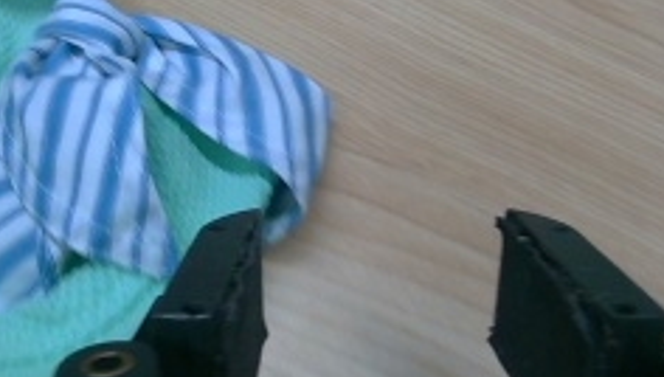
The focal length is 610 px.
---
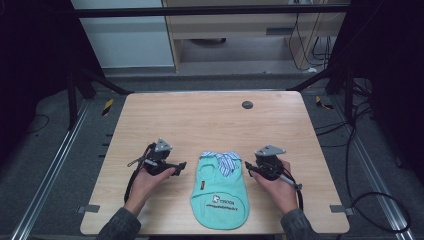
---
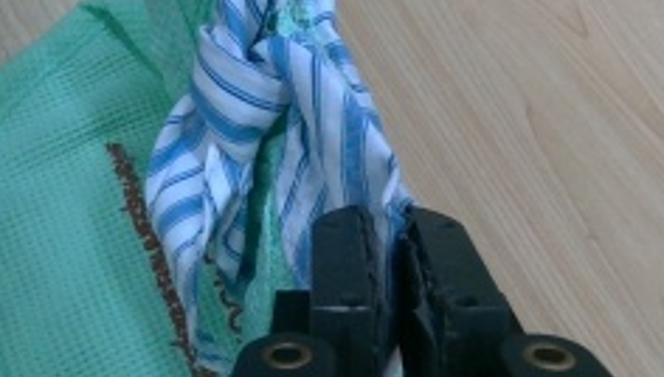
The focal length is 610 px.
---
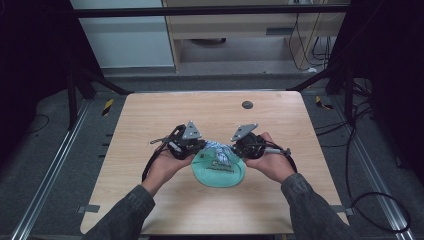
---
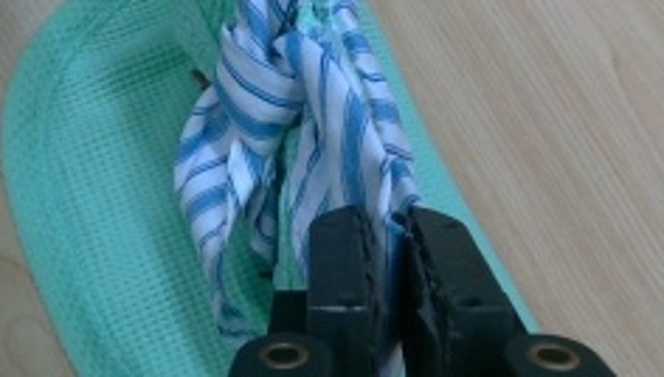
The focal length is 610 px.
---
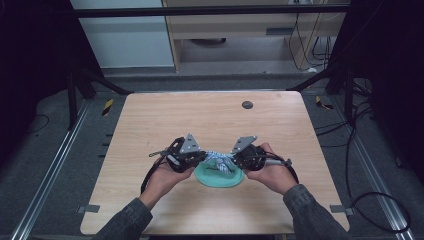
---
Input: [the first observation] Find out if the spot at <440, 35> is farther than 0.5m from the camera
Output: no
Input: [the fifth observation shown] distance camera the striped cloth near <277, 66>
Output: 0.101m
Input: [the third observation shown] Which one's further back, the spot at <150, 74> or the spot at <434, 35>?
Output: the spot at <434, 35>
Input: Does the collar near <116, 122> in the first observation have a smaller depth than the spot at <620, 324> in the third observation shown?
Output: yes
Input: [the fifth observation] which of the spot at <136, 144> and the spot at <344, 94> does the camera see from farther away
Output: the spot at <136, 144>
